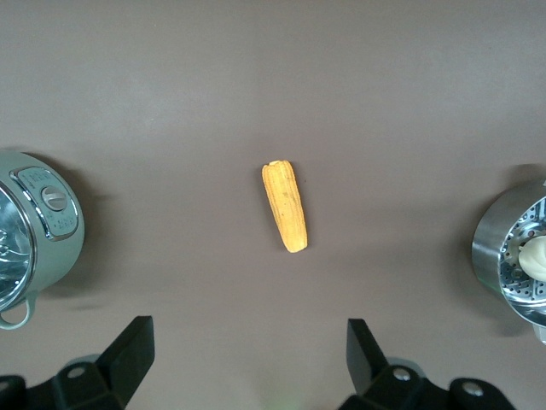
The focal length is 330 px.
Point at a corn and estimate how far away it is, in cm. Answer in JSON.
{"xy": [277, 174], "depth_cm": 52.4}
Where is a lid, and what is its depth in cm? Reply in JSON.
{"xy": [15, 238], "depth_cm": 48.4}
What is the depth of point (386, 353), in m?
0.63
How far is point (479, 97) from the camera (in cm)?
53.4
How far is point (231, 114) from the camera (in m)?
0.55
